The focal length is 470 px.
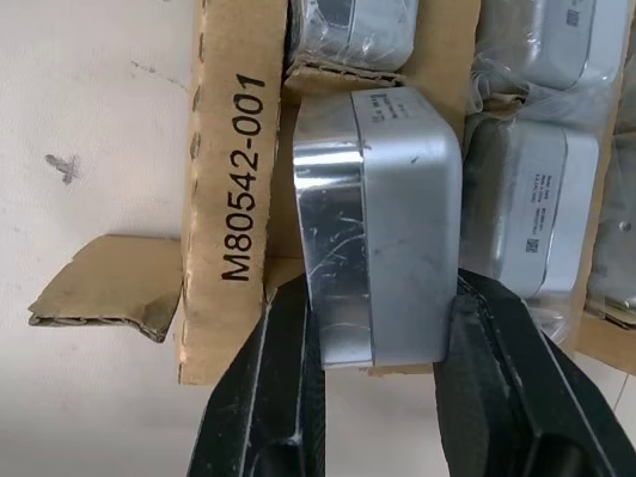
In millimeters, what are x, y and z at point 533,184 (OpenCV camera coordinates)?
(46, -11, 98)

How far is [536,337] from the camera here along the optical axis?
0.06 meters

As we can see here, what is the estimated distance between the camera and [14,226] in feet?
0.39

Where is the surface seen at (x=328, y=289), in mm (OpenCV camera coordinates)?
(2, 8, 77)

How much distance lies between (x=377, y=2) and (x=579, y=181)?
0.187 feet

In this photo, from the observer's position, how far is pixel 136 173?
125 millimetres

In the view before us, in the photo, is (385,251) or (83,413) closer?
(385,251)

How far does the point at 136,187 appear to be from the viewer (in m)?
0.12

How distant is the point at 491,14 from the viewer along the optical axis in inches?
3.98

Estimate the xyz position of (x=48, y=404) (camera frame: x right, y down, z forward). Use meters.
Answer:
(-0.072, 0.045, 0.126)

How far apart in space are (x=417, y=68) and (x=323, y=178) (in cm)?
4.3

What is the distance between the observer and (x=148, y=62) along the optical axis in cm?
12.1

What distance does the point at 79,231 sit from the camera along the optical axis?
12.4 cm

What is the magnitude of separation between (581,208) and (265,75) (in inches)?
2.88

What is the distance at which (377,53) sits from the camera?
8.9 centimetres

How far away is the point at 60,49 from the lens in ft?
0.38

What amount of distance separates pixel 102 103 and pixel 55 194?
0.085 feet

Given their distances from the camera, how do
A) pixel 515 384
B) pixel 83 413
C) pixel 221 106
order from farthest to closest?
pixel 83 413 > pixel 221 106 > pixel 515 384

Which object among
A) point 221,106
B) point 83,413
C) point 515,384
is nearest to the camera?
point 515,384

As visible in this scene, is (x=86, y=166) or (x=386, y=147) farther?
(x=86, y=166)

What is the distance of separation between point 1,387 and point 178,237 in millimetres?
60

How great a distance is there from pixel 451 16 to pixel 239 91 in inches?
1.85

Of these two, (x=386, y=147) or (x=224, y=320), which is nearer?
(x=386, y=147)
